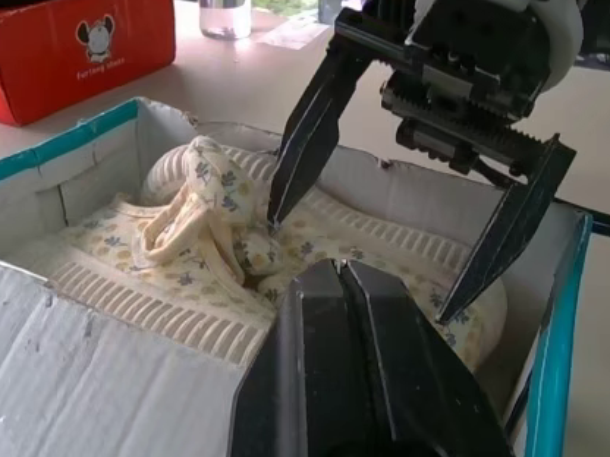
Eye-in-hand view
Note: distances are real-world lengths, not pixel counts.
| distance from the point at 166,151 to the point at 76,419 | 159 mm. |
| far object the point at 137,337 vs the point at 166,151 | The point at 166,151. |
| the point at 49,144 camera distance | 240 mm. |
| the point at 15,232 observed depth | 235 mm. |
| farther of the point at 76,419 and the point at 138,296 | The point at 138,296. |
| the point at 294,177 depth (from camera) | 221 mm. |
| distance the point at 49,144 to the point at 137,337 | 122 mm. |
